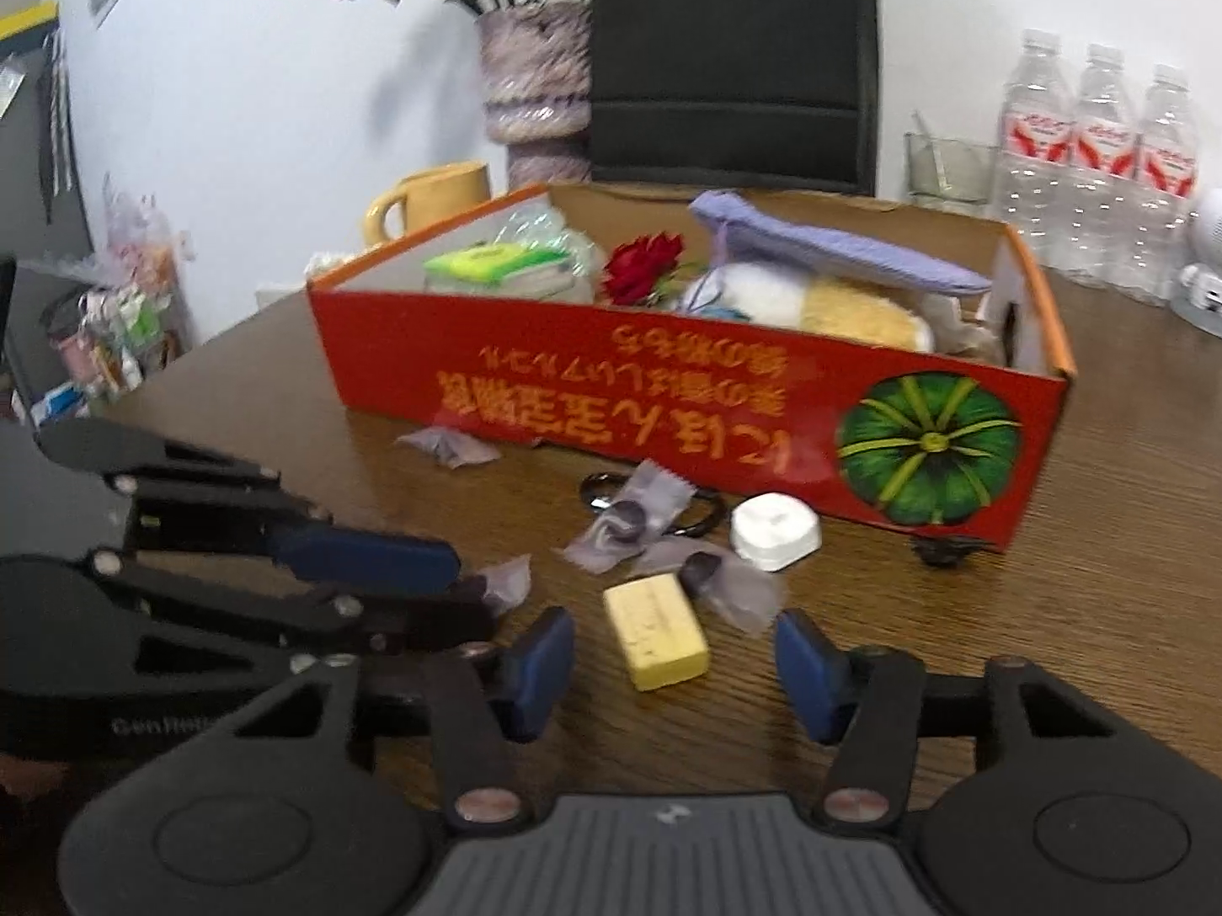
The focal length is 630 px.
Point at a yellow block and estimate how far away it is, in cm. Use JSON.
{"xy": [653, 616], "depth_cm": 17.3}
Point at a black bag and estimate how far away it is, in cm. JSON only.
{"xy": [737, 31], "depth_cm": 42.2}
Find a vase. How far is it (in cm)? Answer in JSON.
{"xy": [536, 46], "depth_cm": 48.8}
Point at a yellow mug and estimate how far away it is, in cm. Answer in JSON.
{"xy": [432, 194], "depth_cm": 52.0}
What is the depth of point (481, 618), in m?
0.174
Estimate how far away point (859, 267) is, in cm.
24.4
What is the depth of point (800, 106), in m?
0.436
